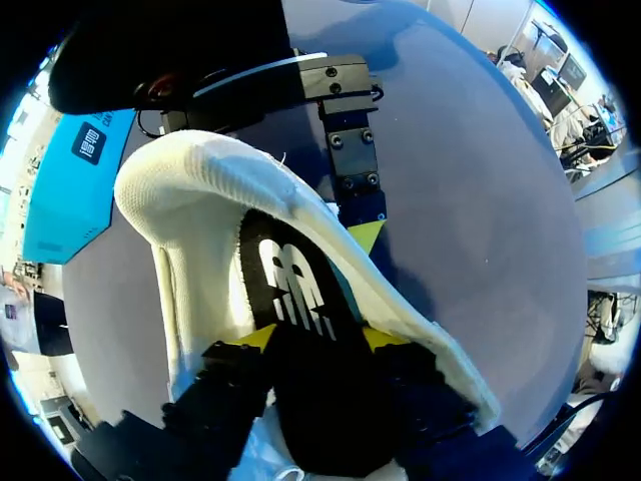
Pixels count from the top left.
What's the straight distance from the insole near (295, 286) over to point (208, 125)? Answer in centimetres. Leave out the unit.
8.6

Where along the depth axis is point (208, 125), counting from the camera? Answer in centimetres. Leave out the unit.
7.4

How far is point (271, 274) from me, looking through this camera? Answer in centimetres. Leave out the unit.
10.0

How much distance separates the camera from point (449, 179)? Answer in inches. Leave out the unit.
5.7

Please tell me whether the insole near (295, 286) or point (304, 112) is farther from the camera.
point (304, 112)

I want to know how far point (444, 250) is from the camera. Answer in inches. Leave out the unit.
5.4

